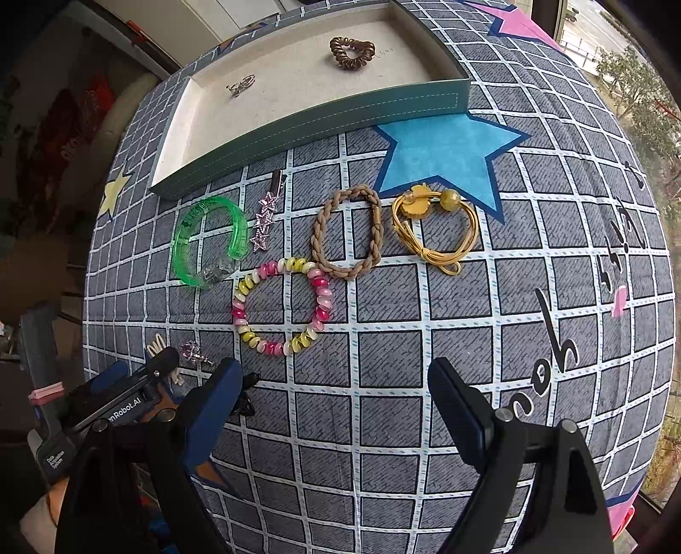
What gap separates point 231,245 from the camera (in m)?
0.17

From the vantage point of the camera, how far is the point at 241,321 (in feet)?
0.57

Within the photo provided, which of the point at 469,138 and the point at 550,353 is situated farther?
the point at 469,138

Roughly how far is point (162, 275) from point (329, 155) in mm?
187

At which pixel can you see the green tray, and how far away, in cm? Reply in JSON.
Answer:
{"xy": [319, 124], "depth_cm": 16.2}

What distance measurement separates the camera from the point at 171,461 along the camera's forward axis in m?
0.05

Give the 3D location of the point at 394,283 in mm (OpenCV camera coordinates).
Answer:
(36, -5, 151)

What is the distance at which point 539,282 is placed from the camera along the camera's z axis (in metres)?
0.12

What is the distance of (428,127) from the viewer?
156 millimetres

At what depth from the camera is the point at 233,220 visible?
0.18 metres

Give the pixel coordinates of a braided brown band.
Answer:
(347, 232)

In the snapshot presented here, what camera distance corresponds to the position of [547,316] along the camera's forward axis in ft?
0.39

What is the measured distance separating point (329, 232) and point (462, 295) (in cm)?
9.2

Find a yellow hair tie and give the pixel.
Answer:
(434, 226)

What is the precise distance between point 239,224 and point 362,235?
0.293ft

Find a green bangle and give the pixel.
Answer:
(209,239)

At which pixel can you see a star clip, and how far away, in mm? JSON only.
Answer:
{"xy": [266, 222], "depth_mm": 176}

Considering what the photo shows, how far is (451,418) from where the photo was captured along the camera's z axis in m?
0.08

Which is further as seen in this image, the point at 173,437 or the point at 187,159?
the point at 187,159

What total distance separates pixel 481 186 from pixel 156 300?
28.9 centimetres

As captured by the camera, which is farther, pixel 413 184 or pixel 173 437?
pixel 413 184

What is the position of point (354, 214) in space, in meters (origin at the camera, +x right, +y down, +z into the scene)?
(0.014, -0.049, 0.164)

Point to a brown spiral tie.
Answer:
(351, 47)
